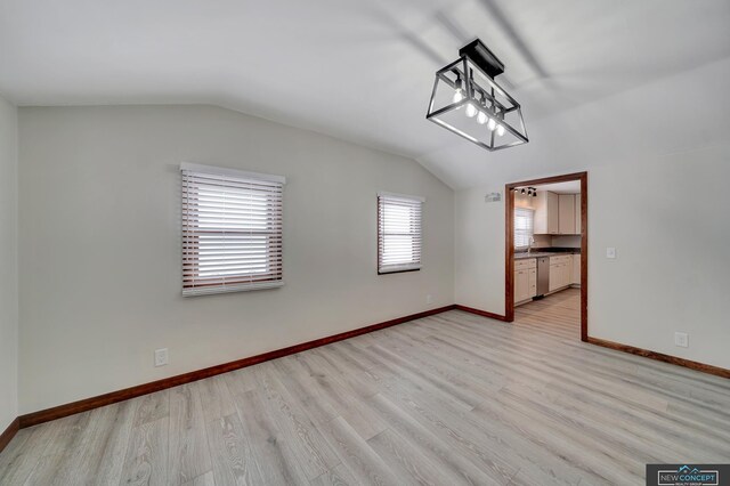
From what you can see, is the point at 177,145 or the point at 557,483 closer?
the point at 557,483

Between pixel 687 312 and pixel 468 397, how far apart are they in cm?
245

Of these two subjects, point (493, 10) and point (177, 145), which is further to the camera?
point (177, 145)

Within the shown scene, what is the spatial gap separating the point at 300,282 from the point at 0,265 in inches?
82.4

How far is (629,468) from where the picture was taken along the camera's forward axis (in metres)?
1.44

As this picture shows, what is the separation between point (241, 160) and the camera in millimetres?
2633

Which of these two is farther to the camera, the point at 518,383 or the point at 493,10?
the point at 518,383

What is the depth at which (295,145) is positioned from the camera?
9.78 ft

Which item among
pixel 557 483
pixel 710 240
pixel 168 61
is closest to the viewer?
pixel 557 483

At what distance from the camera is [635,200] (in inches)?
113

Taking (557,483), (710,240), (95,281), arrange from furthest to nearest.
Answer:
1. (710,240)
2. (95,281)
3. (557,483)

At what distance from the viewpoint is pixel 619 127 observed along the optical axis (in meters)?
2.60

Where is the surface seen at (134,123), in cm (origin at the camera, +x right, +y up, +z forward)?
(-190, 98, 215)

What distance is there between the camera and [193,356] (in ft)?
7.88

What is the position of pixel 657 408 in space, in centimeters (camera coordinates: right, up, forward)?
(217, -123, 194)

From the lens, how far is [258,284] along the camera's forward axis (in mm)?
2686

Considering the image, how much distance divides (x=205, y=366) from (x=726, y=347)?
4.80 meters

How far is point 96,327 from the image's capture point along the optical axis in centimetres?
203

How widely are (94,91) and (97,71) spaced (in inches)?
12.4

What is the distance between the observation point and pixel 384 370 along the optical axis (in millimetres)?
2600

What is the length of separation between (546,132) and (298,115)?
2742 mm

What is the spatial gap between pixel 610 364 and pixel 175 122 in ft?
15.7

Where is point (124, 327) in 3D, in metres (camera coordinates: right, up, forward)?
(-1.95, -0.69, 2.12)
